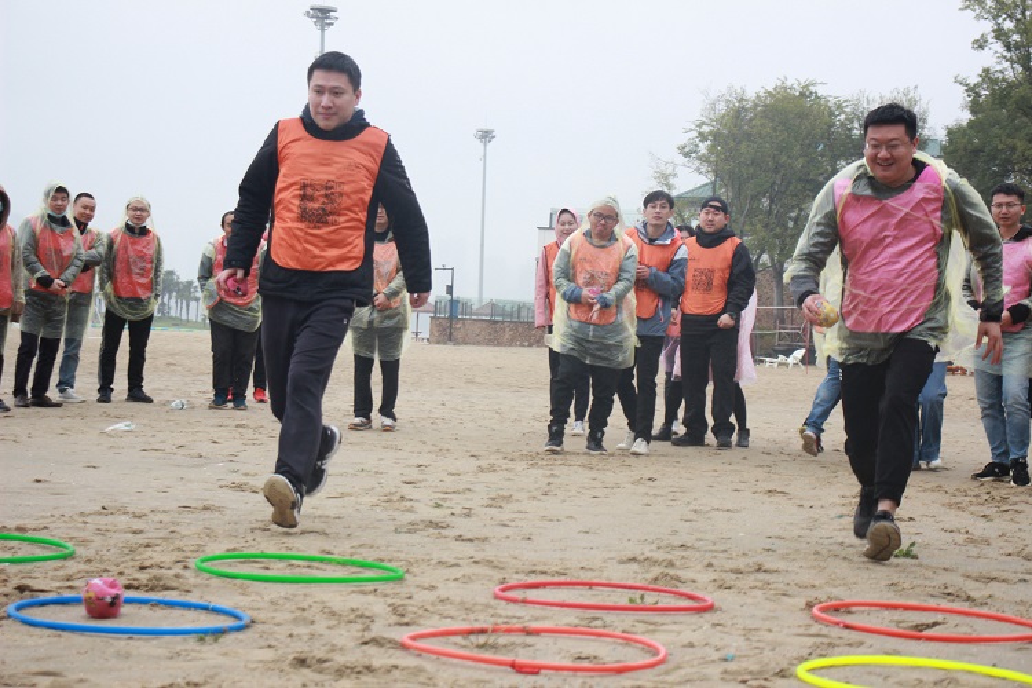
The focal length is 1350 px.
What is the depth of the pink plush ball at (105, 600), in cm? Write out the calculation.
Endpoints: (103, 577), (103, 619)
True size ≈ 13.4 cm
Size in the image = 619 - 577 = 42 px
Depth = focal length × true size / size in the image = 1350 × 13.4 / 42 = 430.7 cm
